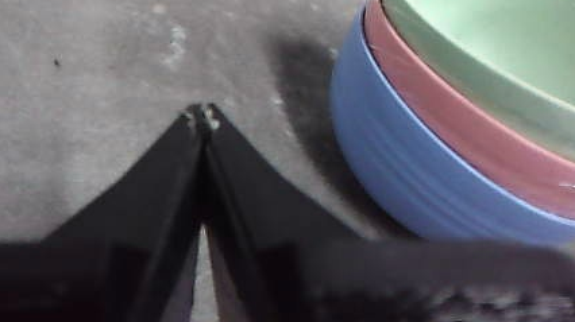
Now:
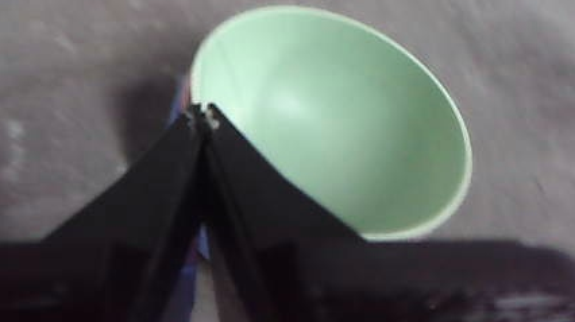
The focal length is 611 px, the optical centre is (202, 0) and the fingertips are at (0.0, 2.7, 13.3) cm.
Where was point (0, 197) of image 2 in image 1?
[159, 75]
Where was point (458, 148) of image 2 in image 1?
out of view
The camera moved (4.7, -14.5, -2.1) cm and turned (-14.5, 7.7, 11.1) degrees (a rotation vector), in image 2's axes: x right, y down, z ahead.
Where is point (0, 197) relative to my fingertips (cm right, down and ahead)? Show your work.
In image 1: (159, 75)
Lens distortion: small
Without the rotation = (159, 75) rotated by (14.5, -7.7, -11.1) degrees = (76, -65)
Disparity in y = -65 - 197 = -262 px
Pixels from centre = -65 - 0 = -65 px
Depth = (focal length * move down - pixels from centre * move ahead) / disparity = (611 * (-14.5) - (-65) * (-2.1)) / (-262) = (-8859.5 - 136.5) / (-262) = -8996 / (-262) = 34.3 cm
Right of the camera = (x - centre x) * depth / focal length = (0 - 202) * 34.3 / 611 = -11.3 cm
Down from the camera = (y - centre y) * depth / focal length = (197 - 0) * 34.3 / 611 = 11.1 cm
Offset = (right, down, depth) - fingertips = (-11.3, 11.1, 34.3) - (0.0, 2.7, 13.3) = (-11.3, 8.4, 21.0) cm
Would the fingertips close on that exact spot? no
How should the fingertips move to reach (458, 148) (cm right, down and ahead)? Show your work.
In image 1: out of view, so can't triangulate
Depth by eye ~ 33.0 cm
Right of the camera = (x - centre x) * depth / focal length = (458 - 202) * 33.0 / 611 = 13.8 cm
Down from the camera = (y - centre y) * depth / focal length = (148 - 0) * 33.0 / 611 = 8.0 cm
Offset = (right, down, depth) - fingertips = (13.8, 8.0, 33.0) - (0.0, 2.7, 13.3) = (13.8, 5.3, 19.7) cm
Would the fingertips close on that exact spot? no
